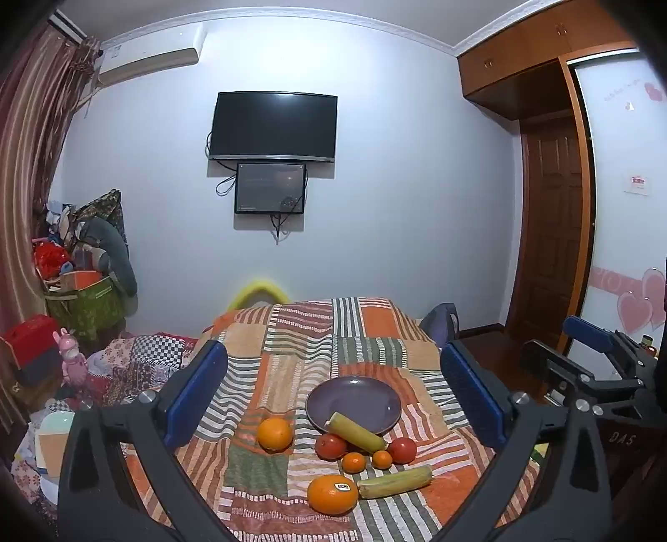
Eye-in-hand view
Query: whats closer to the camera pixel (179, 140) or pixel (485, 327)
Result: Pixel (179, 140).
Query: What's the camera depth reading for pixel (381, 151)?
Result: ~152 centimetres.
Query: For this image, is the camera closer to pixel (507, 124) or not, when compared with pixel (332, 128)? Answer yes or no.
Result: No.
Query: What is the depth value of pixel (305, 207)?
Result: ~149 centimetres.
